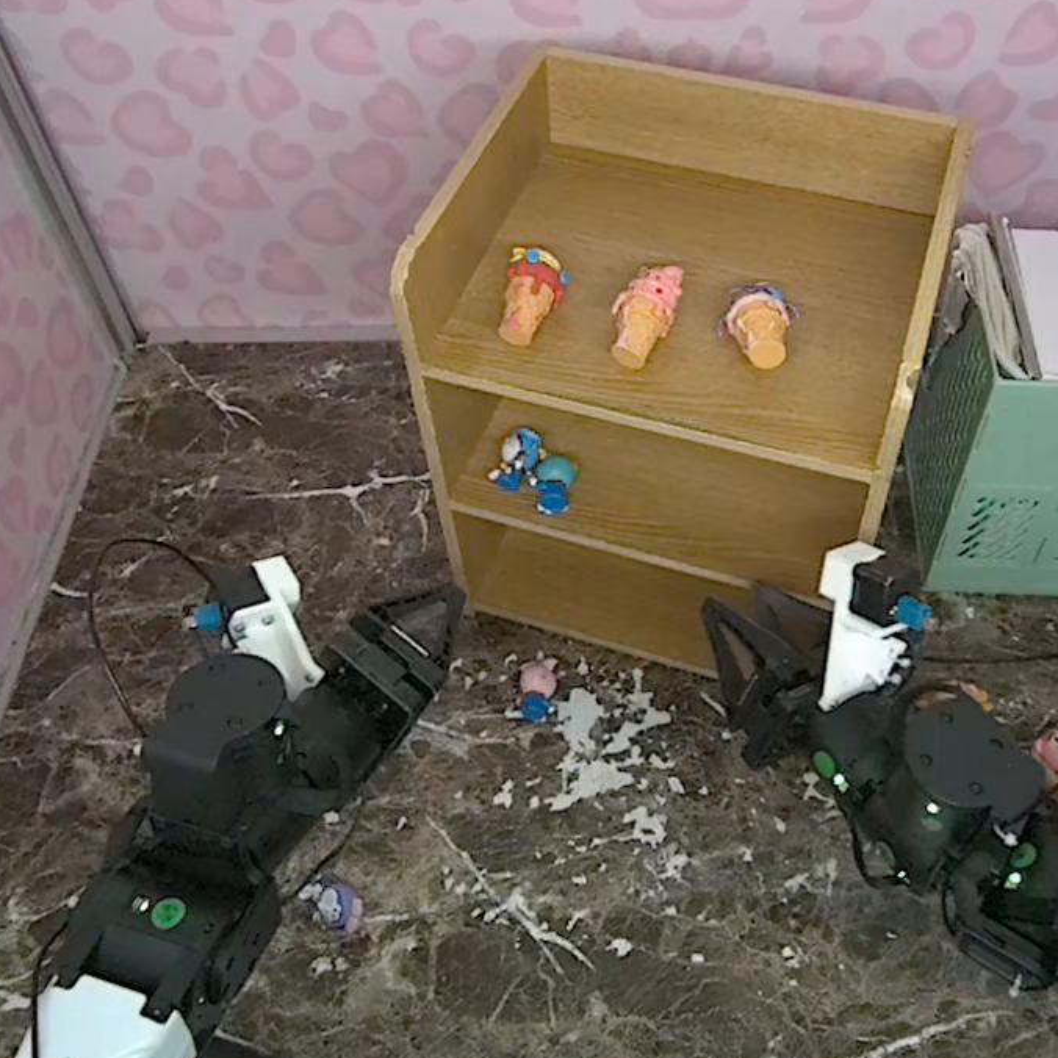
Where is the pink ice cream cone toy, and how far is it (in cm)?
(640, 312), 75.7 cm
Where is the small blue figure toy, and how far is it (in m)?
(520, 451), 0.884 m
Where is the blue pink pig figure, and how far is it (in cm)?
(539, 676), 95.5 cm
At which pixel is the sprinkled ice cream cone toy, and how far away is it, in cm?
(537, 282), 77.2 cm
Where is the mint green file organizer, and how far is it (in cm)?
(1024, 484), 90.9 cm
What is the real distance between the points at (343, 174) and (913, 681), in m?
0.706
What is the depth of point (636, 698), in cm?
96.9
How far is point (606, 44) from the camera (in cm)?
103.0
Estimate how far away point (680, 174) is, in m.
0.892
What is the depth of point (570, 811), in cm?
91.1
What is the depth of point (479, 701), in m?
0.970
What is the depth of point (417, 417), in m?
0.816
